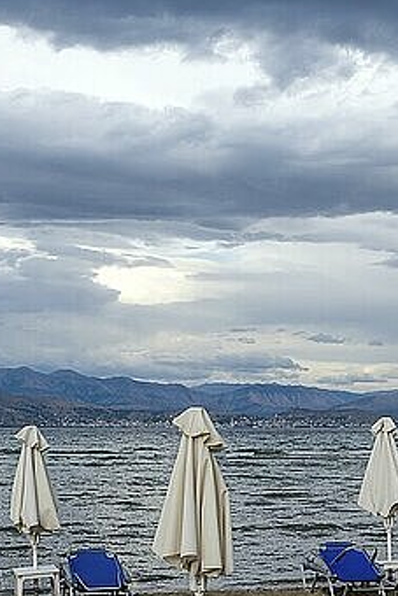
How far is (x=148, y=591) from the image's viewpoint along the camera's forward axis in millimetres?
20012

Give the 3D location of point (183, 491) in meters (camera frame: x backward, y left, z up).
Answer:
(-10.76, 0.15, -1.80)

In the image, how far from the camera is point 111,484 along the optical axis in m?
52.8

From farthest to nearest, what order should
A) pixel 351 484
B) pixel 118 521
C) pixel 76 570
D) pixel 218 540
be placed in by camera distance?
pixel 351 484
pixel 118 521
pixel 76 570
pixel 218 540

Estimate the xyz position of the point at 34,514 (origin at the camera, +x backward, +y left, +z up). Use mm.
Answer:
(-16456, 2338, -3073)

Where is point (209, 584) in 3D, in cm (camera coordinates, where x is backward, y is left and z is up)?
(-2109, -19, -519)

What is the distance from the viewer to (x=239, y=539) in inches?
1138

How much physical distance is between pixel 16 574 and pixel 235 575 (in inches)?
264

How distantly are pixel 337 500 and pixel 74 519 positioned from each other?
11.8 m

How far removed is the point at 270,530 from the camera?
102 feet

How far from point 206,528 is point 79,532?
21.4 metres

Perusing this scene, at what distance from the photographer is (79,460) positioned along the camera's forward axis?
79.7 m

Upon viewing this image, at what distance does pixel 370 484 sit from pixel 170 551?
7.86 meters

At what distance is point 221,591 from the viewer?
17937mm

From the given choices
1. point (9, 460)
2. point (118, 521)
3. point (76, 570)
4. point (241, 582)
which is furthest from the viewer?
point (9, 460)

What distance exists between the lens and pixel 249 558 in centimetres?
2494

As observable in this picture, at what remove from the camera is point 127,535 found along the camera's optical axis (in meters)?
30.7

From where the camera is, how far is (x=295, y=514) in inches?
1424

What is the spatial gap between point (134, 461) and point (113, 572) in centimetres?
6221

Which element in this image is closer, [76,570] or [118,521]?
[76,570]

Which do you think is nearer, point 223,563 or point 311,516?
point 223,563

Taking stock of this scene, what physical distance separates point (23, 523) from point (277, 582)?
645 centimetres

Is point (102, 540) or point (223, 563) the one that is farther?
point (102, 540)
